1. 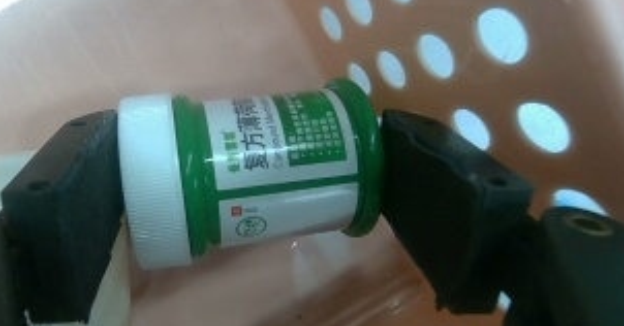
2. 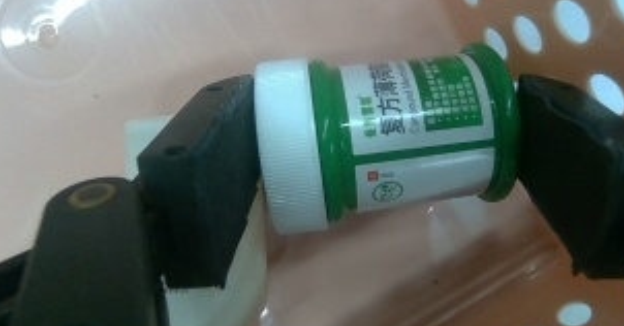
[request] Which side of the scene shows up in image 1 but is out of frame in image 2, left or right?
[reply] Right
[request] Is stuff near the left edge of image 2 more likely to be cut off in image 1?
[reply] Yes
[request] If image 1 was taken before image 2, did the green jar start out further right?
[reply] No
